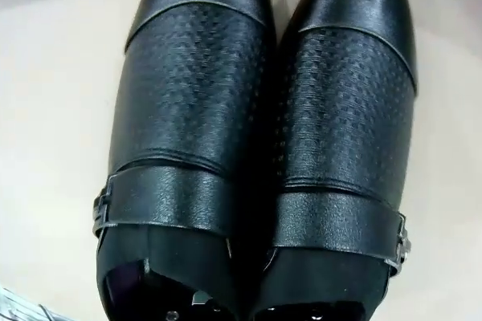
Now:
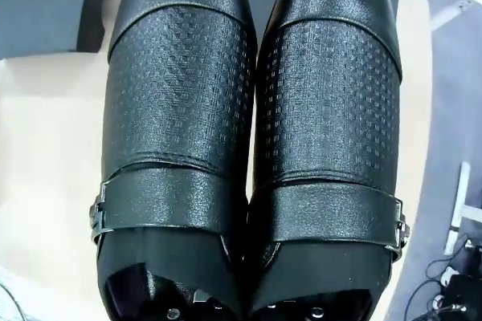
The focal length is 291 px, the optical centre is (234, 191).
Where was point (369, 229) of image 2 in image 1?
moved
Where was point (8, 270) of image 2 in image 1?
[16, 292]
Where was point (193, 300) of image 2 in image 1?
moved
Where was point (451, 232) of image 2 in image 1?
out of view
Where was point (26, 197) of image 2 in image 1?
[20, 191]
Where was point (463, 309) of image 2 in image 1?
out of view
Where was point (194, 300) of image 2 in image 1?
moved
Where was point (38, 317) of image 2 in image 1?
[67, 315]
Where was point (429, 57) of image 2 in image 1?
out of view
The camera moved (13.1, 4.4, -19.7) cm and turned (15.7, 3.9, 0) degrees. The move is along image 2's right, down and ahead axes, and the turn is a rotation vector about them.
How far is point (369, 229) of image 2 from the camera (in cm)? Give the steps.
Match in image 1: it moved, so can't triangulate
Depth by eye ≈ 9.3 cm
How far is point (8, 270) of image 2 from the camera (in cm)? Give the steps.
Match in image 1: (16, 292)
Lens distortion: too large to triangulate
Depth by eye ≈ 40.4 cm
